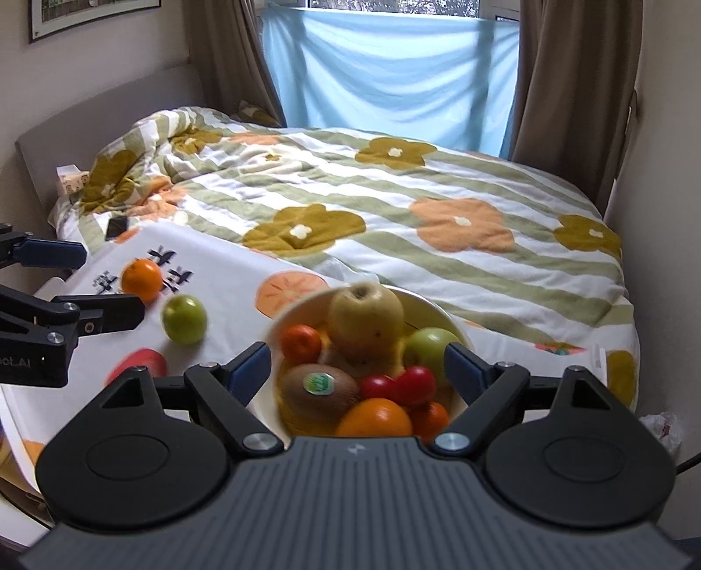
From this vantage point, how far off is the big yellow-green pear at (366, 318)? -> 27.5 cm
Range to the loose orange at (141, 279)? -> 34.1 cm
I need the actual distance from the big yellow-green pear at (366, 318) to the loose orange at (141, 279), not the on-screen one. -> 28.2 cm
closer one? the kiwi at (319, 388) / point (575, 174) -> the kiwi at (319, 388)
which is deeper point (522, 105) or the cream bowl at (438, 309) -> point (522, 105)
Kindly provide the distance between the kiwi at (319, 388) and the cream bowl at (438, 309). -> 14.1 cm
